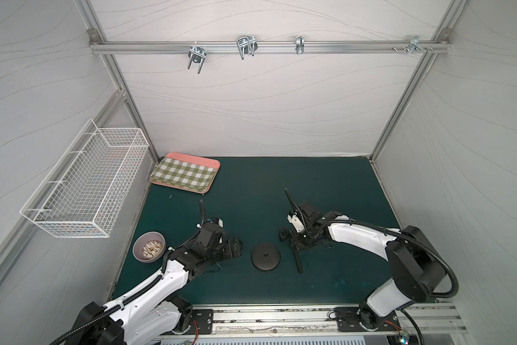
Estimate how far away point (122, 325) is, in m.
0.421
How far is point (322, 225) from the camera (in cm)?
63.7
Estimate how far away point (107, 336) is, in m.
0.397
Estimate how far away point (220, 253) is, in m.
0.730
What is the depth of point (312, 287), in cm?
83.1
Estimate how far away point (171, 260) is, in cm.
57.8
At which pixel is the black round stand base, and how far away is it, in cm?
(263, 257), 88.2 cm
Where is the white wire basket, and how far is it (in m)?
(85, 191), 0.702 m
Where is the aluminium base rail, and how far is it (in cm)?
(236, 324), 76.1 cm
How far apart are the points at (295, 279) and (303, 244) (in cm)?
15.6
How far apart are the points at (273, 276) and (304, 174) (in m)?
0.533
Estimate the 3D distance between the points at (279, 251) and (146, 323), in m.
0.505
